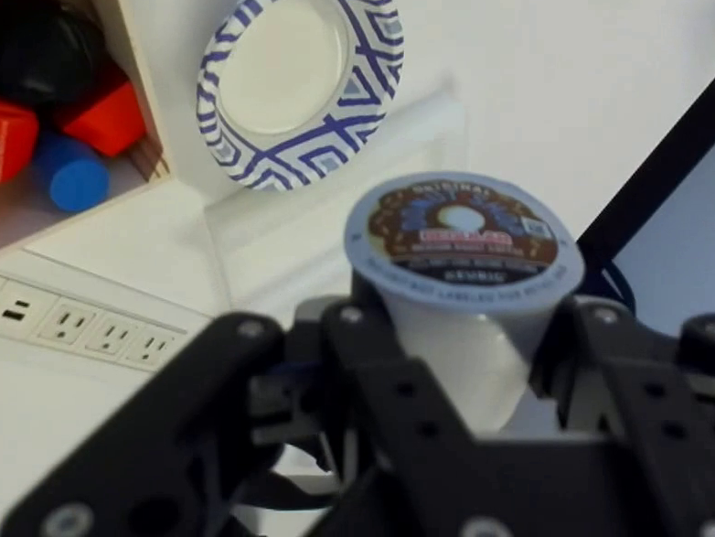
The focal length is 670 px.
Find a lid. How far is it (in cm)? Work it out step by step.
Pixel: (458, 242)
Edges: (346, 228), (581, 257)
Apparent span = √((581 − 346)² + (257 − 228)²) = 237 px
Physical span ≈ 5.2 cm
Distance = focal length × physical span ÷ apparent span = 670 × 5.2 ÷ 237 = 14.7 cm
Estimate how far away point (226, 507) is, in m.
0.111
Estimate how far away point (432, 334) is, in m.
0.133
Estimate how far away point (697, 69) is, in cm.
78.1
